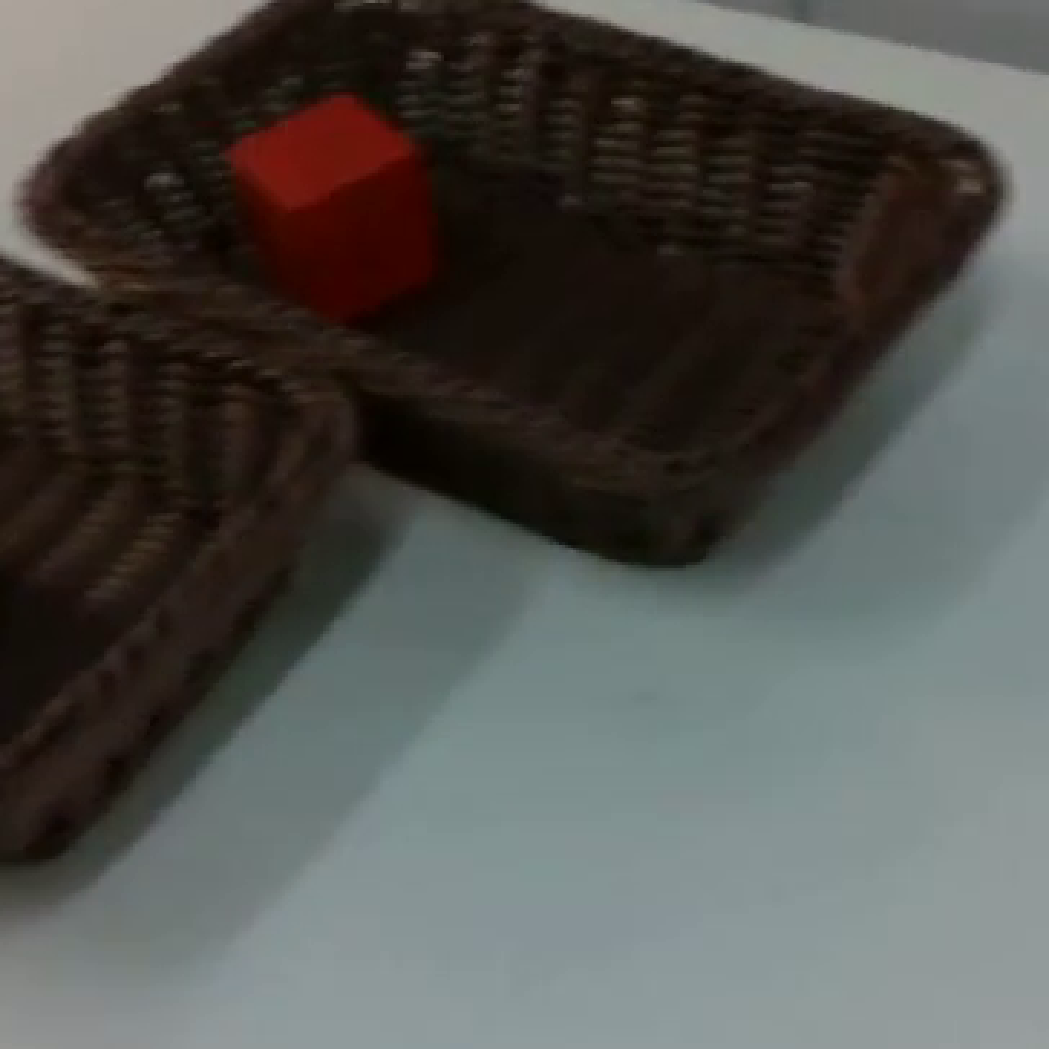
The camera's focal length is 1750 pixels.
Question: Tell me: right or left, which way does the red cube seen at (329, 182) have to move to be centred across the width of the photo?
(a) left
(b) right
Answer: b

Question: Fingers open to 5 cm. Is the red cube seen at (329, 182) too wide for them?
(a) No
(b) Yes
Answer: b

